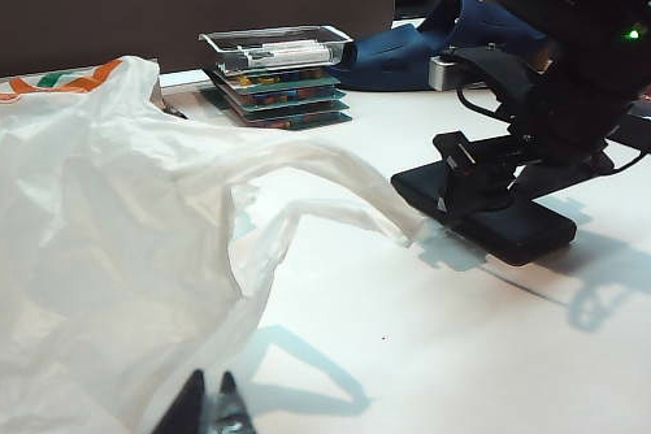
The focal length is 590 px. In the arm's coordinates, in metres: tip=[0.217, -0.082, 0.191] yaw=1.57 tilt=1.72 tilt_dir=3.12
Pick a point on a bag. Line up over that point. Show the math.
Bag: pixel (59, 252)
Going straight down, the gripper lands: below the picture
Error right in the picture ≈ -0.086 m
Error up in the picture ≈ 0.150 m
Picture right, in the arm's axes = (cos(yaw), sin(yaw)) = (cos(1.57), sin(1.57)) = (0.001, 1.000)
Picture up, in the arm's axes = (-sin(yaw), cos(yaw)) = (-1.000, 0.001)
Move = error right × picture right + error up × picture up = -0.086 × (0.001, 1.000) + 0.150 × (-1.000, 0.001) = (-0.150, -0.086) m
Goal = tip + move = (0.217, -0.082) + (-0.150, -0.086) = (0.067, -0.168) m
Distance to move = √((-0.150)² + (-0.086)²) = 0.173 m
Lined up already (within 0.02 m)? 0.173 ≥ 0.02, so no
